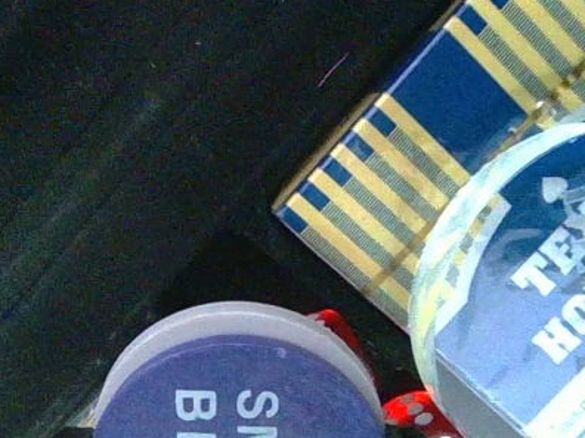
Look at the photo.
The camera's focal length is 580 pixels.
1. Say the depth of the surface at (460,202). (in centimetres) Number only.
9.6
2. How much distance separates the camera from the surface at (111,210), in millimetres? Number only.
105
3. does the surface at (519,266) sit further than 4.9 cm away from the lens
yes
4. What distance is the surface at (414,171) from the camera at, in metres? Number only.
0.095
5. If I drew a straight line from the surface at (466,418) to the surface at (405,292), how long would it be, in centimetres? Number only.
2.4
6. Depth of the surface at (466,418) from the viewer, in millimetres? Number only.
100
